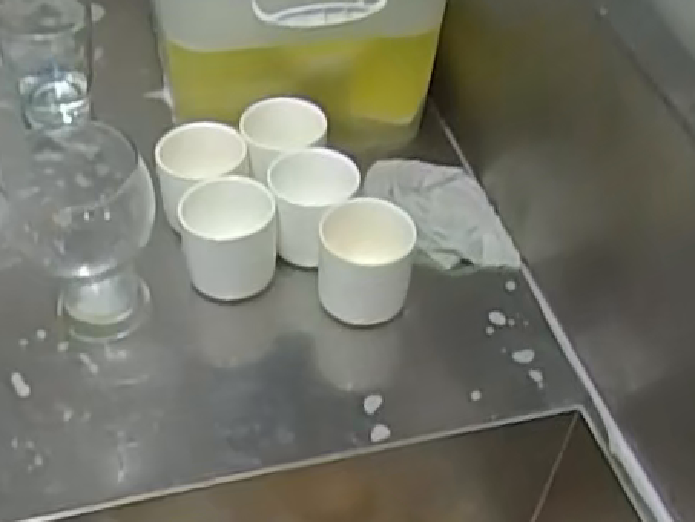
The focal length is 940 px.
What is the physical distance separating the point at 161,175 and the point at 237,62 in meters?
0.105

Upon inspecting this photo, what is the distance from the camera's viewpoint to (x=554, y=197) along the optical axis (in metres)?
0.740

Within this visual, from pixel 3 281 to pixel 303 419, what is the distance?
0.247 m

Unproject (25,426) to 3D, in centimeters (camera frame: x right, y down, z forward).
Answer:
(-20.0, 10.3, 58.6)

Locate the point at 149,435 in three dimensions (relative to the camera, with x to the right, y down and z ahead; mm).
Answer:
(-123, 108, 586)

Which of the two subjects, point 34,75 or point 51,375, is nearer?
point 51,375

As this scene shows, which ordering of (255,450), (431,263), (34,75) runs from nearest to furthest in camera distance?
(255,450), (431,263), (34,75)

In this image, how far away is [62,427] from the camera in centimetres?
59.0

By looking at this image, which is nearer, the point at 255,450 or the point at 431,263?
the point at 255,450

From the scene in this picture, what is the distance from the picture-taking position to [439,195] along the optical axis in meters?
0.734

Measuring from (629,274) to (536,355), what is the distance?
0.301 feet

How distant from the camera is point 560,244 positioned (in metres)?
0.722

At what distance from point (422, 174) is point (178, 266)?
21.8 cm

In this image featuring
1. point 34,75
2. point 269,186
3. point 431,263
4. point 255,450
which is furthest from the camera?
point 34,75

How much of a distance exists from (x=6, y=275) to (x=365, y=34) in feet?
1.041

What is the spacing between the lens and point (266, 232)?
2.153ft

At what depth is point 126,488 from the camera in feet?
1.839

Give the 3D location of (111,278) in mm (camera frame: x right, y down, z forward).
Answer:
(-159, 12, 632)

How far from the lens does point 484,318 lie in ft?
2.181

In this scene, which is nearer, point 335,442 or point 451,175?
point 335,442

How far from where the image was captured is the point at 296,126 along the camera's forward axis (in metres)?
0.704

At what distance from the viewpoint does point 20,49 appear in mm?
881

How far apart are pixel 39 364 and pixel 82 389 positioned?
1.37 inches
